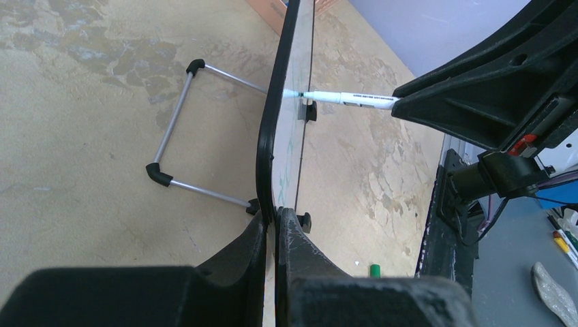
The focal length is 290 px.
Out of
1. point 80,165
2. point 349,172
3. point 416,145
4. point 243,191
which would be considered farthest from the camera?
point 416,145

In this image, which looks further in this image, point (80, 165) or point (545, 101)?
point (80, 165)

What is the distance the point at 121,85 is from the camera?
0.921 ft

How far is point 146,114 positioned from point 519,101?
1.005 ft

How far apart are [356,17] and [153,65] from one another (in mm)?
506

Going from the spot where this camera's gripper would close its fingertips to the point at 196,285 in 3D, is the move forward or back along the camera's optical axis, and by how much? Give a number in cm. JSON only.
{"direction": "back", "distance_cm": 11.3}

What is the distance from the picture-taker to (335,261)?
34.1cm

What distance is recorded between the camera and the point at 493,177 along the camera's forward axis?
478mm

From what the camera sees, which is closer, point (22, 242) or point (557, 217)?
point (22, 242)

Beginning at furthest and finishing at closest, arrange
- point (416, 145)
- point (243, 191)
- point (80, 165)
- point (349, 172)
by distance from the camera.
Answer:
1. point (416, 145)
2. point (349, 172)
3. point (243, 191)
4. point (80, 165)

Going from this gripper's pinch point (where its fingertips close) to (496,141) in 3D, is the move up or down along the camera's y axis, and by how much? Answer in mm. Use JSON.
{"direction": "up", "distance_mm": 43}

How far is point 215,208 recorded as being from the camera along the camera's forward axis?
0.932 feet

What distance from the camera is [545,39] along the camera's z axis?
0.16 meters

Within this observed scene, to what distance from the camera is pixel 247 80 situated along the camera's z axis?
14.77 inches

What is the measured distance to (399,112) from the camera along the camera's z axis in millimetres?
219

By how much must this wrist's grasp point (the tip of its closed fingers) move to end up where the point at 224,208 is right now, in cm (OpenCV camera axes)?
(-6.0, 1.7, 14.1)

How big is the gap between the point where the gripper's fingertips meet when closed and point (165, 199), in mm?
156

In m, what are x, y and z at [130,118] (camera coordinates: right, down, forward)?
(-0.153, -0.045, 0.273)

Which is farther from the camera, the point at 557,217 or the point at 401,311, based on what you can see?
the point at 557,217

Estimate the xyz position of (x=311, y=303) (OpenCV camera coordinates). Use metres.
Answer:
(0.002, 0.015, 0.032)

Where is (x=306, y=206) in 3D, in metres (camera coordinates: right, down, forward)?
(0.015, 0.048, 0.350)

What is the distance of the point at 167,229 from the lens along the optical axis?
0.829ft

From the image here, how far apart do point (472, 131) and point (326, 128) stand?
23.2cm

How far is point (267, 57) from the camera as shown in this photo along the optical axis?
42.1 cm

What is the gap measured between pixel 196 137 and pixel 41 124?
124 millimetres

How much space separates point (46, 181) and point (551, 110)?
0.35m

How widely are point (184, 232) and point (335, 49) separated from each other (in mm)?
430
